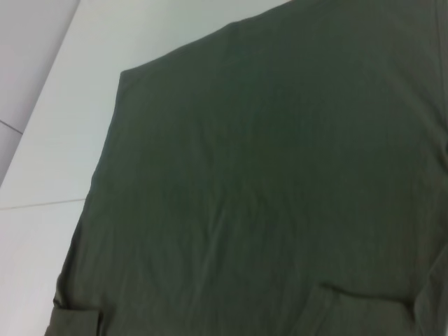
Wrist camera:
Comparing how far the shirt near x=280, y=182 and the point at x=96, y=306 are from the camera, the nearer is the shirt near x=280, y=182.
Comparing how far the point at x=85, y=145 and the point at x=337, y=130 are from the camera, the nearer is the point at x=337, y=130.
Comparing how far the point at x=106, y=212 and the point at x=189, y=215 are from the camera, the nearer is the point at x=189, y=215.
Comparing how far the point at x=416, y=179 and the point at x=68, y=100 are from the camera, the nearer is the point at x=416, y=179.
A straight line from the shirt near x=280, y=182 to the point at x=68, y=100 would be 22.6 in long.
